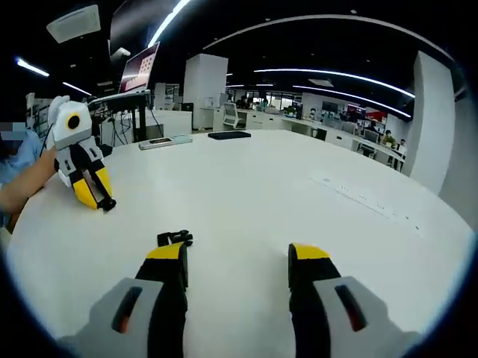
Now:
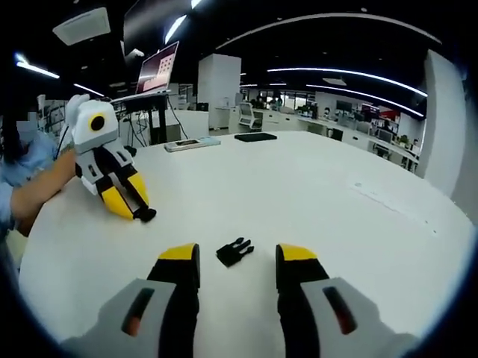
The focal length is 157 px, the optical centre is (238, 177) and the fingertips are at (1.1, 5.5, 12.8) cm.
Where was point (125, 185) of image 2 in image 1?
[94, 178]
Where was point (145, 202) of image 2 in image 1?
[108, 193]
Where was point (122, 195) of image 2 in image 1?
[90, 186]
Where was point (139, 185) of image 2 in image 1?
[104, 178]
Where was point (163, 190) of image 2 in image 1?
[135, 185]
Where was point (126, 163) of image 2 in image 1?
[96, 159]
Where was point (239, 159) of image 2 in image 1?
[210, 157]
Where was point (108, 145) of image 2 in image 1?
[83, 142]
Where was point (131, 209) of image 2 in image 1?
[96, 200]
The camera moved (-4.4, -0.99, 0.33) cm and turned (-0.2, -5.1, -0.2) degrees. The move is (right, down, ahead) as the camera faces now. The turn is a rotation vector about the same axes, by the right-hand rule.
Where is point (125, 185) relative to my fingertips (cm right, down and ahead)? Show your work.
Same point in image 1: (94, 178)
Lens distortion: too large to triangulate
Estimated depth ≈ 16.4 cm
Right of the camera ≈ -14.4 cm
Down from the camera ≈ 1.0 cm
From the fingertips = (right, down, depth) - fingertips = (-14.4, 1.0, 16.4) - (1.1, 5.5, 12.8) = (-15.5, -4.5, 3.6) cm
Between the fingers? no
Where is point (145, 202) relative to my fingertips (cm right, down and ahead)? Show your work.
Same point in image 1: (108, 193)
Lens distortion: too large to triangulate
Estimated depth ≈ 16.5 cm
Right of the camera ≈ -11.3 cm
Down from the camera ≈ 3.1 cm
From the fingertips = (right, down, depth) - fingertips = (-11.3, 3.1, 16.5) - (1.1, 5.5, 12.8) = (-12.4, -2.4, 3.7) cm
Between the fingers? no
